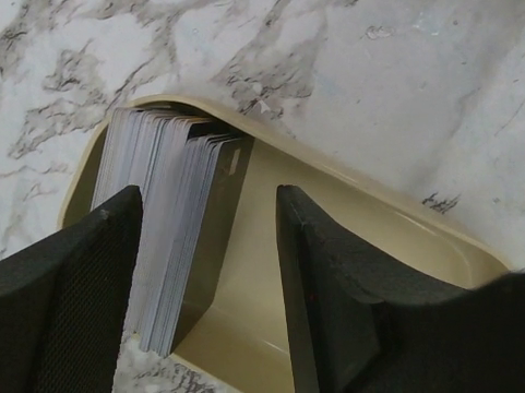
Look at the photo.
Prompt: my fingertips and the tan tray at (235, 344): how far apart? Round it. Reply in plain English.
Response: The distance from the fingertips to the tan tray at (235, 344) is 11 centimetres.

